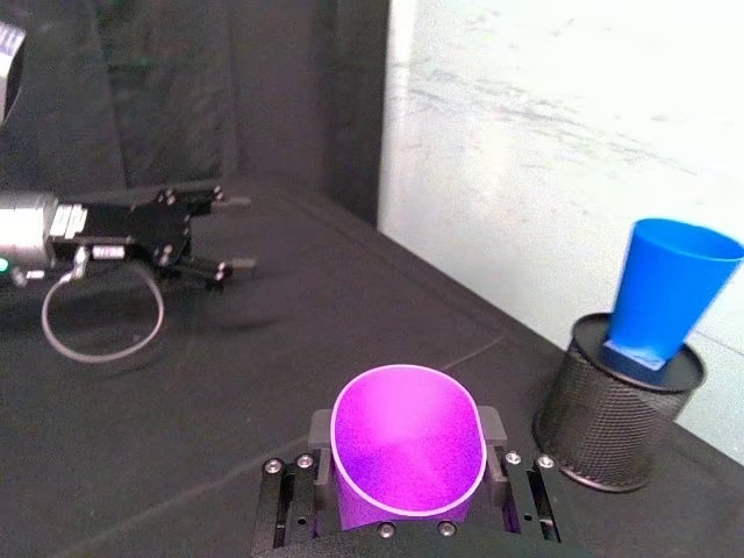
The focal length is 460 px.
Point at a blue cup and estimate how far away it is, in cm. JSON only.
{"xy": [680, 264], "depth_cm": 26.4}
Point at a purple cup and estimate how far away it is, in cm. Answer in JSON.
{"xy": [407, 433], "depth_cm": 17.3}
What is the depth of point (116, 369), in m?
0.389
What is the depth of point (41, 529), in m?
0.270
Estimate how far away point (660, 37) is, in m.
0.559
